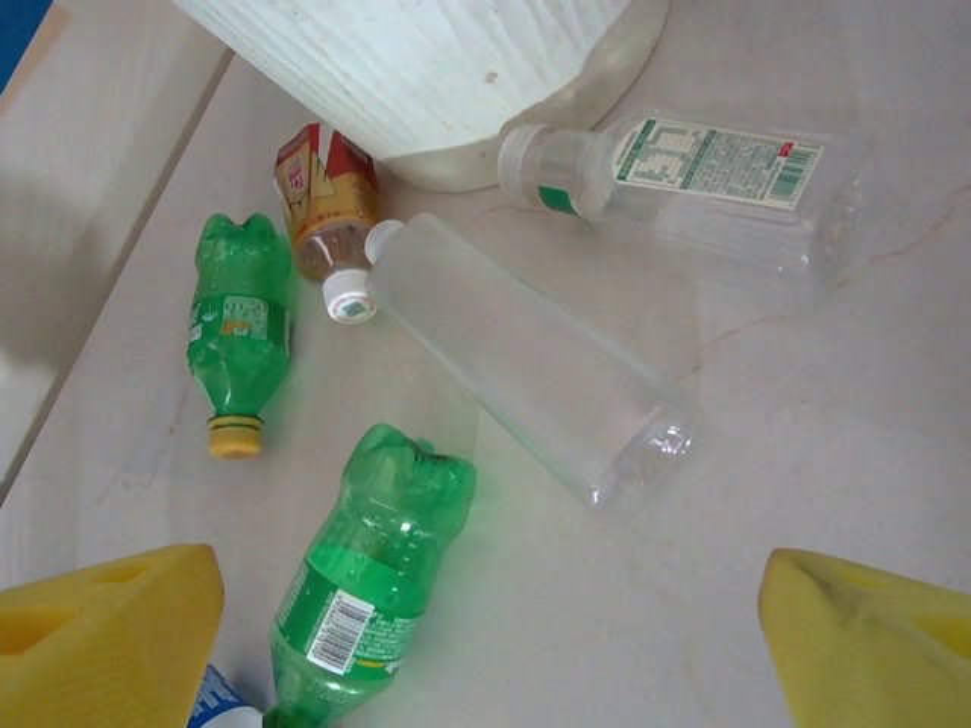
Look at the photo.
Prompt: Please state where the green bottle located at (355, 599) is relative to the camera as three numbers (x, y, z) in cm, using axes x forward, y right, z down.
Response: [24.8, -5.3, 9.8]

